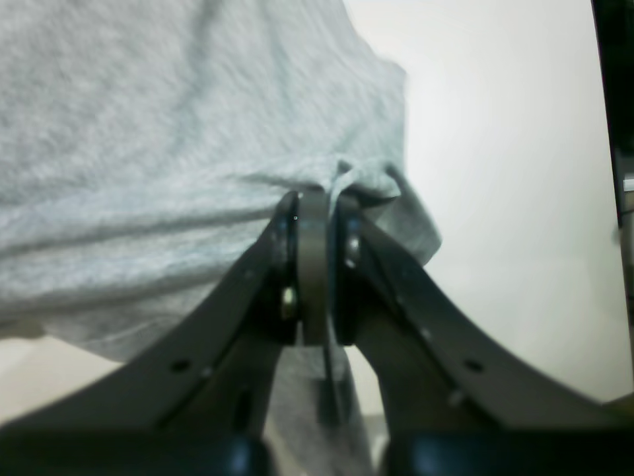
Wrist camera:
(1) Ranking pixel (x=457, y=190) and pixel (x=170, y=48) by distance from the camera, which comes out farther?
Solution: pixel (x=457, y=190)
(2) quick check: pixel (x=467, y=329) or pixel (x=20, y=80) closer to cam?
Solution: pixel (x=467, y=329)
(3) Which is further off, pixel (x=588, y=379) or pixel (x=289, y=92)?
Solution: pixel (x=588, y=379)
